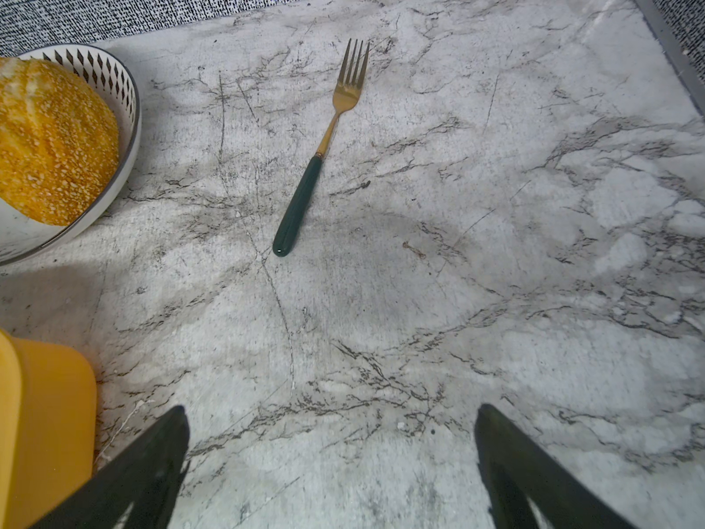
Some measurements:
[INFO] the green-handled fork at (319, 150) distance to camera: 252 millimeters
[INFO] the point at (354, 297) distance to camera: 219 millimeters
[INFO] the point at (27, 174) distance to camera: 190 millimeters
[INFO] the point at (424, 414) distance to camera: 195 millimeters
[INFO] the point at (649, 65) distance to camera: 266 millimeters
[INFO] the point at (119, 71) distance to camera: 250 millimeters
